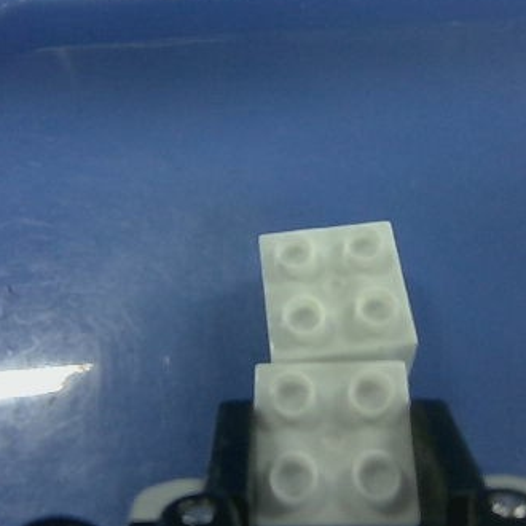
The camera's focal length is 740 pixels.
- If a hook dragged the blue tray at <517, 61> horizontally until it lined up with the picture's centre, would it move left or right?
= left
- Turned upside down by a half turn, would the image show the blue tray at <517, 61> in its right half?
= no
